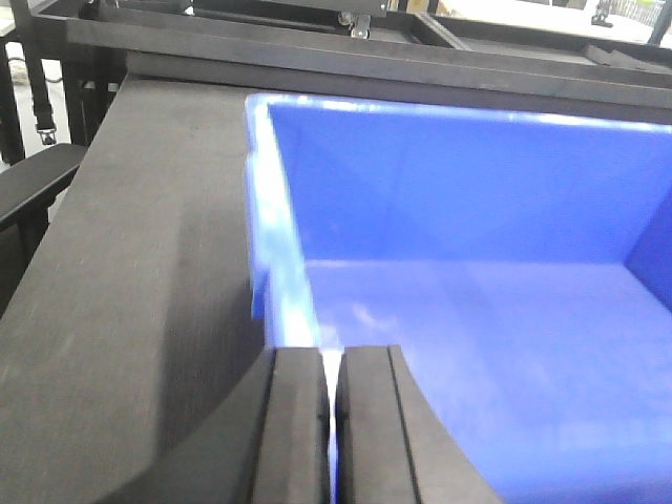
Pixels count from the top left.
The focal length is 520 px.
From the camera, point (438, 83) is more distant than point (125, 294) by 518 millimetres.
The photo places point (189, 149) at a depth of 720 millimetres.
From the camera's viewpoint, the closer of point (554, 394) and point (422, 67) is point (554, 394).
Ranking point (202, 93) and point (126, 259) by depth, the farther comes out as point (202, 93).
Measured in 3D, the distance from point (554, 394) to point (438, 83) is 690 millimetres.
